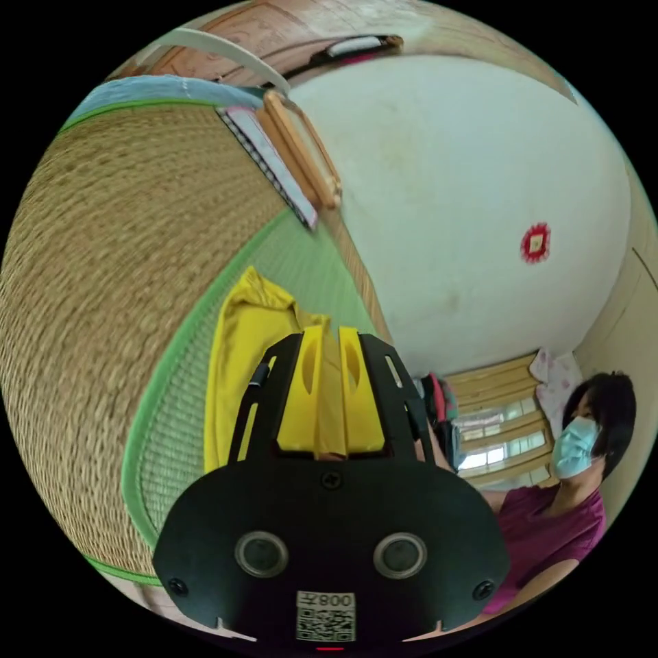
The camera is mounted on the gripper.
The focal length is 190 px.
(1) What's the z-distance of point (200,380) from the camera in cm?
Solution: 14.8
(2) Could you figure out which of point (434,317) and point (284,242) is farther away?
Solution: point (434,317)
(3) Work out how far point (486,301) is from the camera's viewpoint. Measure in cm.
Solution: 113.1
